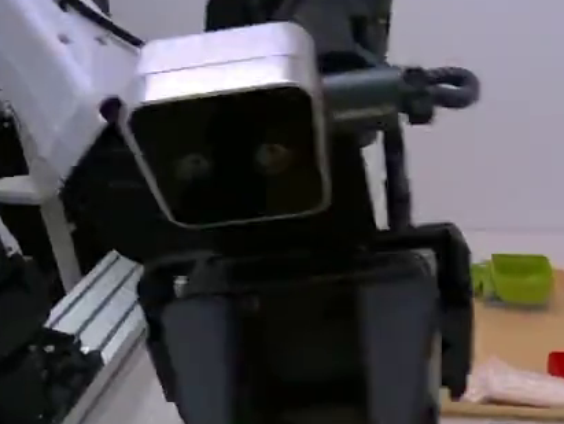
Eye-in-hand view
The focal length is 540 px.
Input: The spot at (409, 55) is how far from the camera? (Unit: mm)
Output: 749 millimetres.
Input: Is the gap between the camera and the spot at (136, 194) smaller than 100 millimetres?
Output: No.
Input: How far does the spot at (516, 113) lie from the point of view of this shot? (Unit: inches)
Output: 29.5 inches.
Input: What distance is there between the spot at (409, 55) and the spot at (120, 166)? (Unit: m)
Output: 0.596 metres.
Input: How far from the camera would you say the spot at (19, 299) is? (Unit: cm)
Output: 40.2 centimetres.
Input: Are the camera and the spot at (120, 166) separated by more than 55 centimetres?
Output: No.
